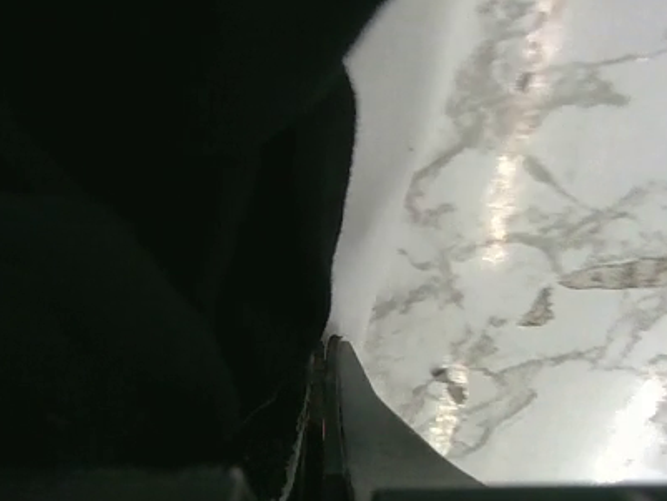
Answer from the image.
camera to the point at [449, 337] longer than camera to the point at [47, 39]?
Yes
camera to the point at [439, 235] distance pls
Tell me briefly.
The point at [439, 235] is at a depth of 0.140 meters.
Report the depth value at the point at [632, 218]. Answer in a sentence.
In this image, the depth of the point at [632, 218] is roughly 0.136 meters.
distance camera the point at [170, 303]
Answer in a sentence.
Measured from the camera, the point at [170, 303] is 0.131 meters away.
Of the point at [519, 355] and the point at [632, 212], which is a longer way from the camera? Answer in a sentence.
Between the point at [519, 355] and the point at [632, 212], the one lying at greater depth is the point at [519, 355].
